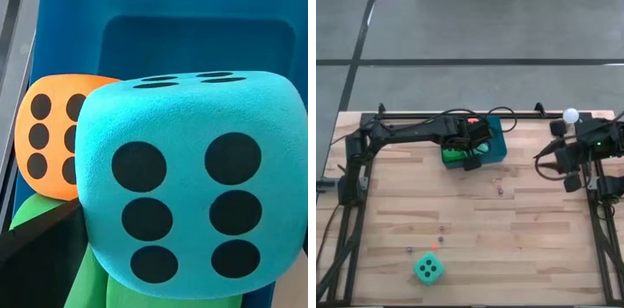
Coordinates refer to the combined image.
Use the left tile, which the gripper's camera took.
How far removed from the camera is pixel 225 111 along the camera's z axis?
0.264ft

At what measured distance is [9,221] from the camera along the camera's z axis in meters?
0.284

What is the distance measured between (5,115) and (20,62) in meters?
0.273

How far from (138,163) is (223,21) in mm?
180

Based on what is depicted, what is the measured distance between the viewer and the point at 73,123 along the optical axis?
0.171m

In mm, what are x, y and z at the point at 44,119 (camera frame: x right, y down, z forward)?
(-69, -22, 179)

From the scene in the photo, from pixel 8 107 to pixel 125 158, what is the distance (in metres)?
1.527

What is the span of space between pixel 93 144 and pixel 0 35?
5.459 ft

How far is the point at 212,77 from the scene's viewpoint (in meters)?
0.097

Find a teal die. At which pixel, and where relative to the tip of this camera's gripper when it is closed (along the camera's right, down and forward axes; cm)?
(194, 185), offset (-0.3, -1.0, -2.2)

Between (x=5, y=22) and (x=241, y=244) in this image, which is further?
(x=5, y=22)

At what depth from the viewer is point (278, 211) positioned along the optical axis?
3.40 inches

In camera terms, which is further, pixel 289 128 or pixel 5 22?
pixel 5 22

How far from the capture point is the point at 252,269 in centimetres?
9.3

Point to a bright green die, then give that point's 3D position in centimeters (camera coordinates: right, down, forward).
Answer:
[34,205], at (-7.8, 3.4, 18.5)

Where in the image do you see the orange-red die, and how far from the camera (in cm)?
(51, 132), 17.7 cm

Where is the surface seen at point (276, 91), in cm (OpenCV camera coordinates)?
(3.7, -1.9, 8.1)

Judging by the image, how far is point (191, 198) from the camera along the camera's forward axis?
8.8 cm

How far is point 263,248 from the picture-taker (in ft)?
0.296

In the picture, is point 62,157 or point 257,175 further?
point 62,157
